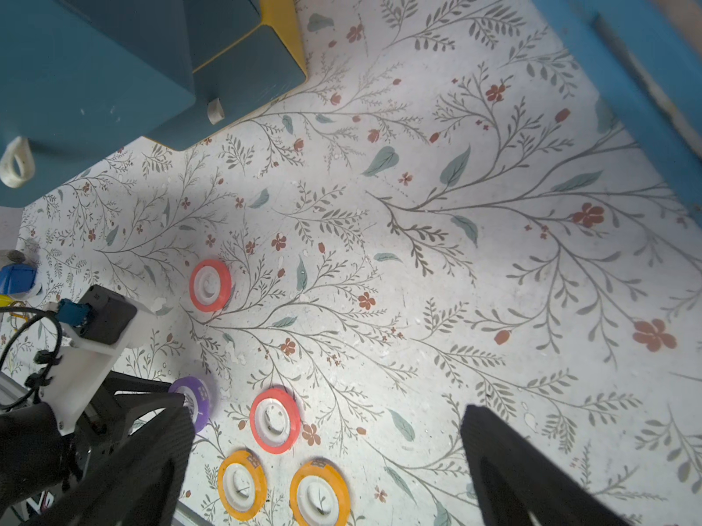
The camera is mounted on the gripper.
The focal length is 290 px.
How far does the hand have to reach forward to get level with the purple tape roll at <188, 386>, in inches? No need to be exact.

6 inches.

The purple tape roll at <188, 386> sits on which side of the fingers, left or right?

Left.

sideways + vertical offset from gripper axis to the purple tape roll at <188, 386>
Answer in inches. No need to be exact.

Left by 6 inches and down by 6 inches.

